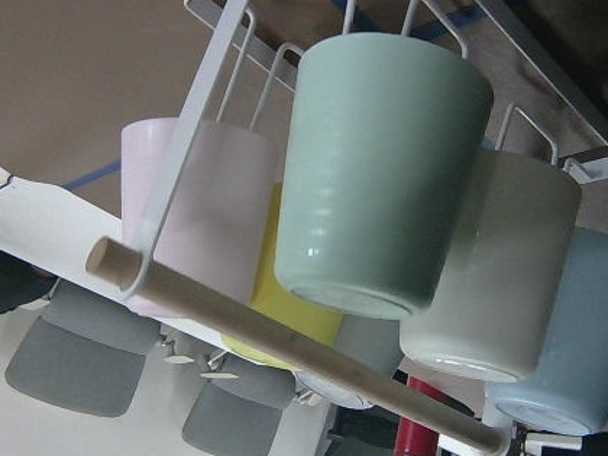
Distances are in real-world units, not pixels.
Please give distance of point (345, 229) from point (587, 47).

approx 18.0 centimetres

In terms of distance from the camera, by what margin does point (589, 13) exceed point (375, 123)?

Roughly 7.9 centimetres.

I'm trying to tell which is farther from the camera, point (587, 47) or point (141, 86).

Point (141, 86).

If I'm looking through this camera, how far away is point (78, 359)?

The depth is 244.9 centimetres.

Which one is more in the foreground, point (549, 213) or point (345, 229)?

Going with point (345, 229).

